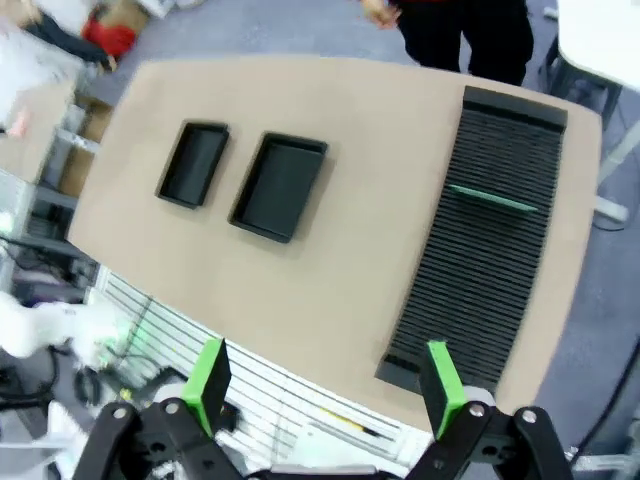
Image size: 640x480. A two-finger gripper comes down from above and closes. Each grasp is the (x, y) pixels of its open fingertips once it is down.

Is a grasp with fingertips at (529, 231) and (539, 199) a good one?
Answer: No

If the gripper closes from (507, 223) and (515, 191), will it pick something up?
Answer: Yes

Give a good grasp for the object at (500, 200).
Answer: [[491, 211], [494, 189]]

